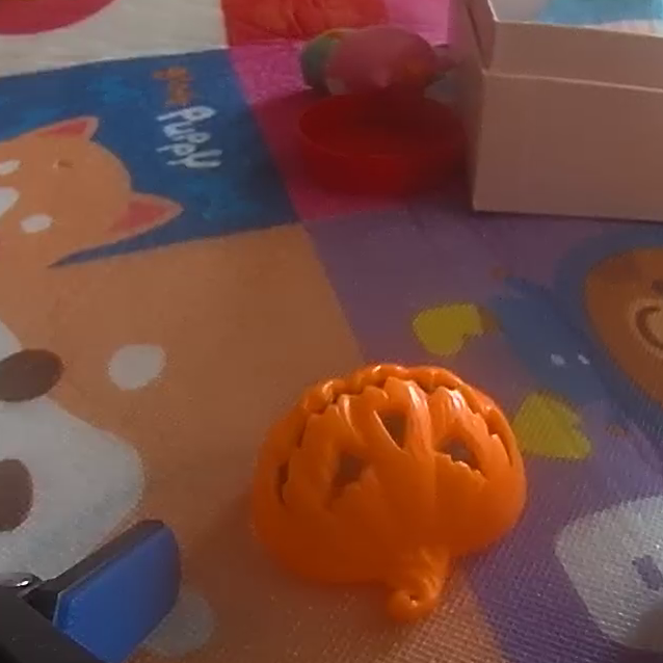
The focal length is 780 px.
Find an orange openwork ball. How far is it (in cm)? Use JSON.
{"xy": [390, 484], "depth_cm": 14.5}
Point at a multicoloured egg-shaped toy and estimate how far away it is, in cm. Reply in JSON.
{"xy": [369, 57], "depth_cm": 31.6}
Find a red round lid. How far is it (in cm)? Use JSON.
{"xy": [369, 144], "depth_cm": 29.5}
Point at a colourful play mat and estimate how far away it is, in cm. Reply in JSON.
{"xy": [169, 308], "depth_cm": 22.1}
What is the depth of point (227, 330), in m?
0.214
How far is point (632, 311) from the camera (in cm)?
22.9
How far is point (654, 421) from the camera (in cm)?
19.3
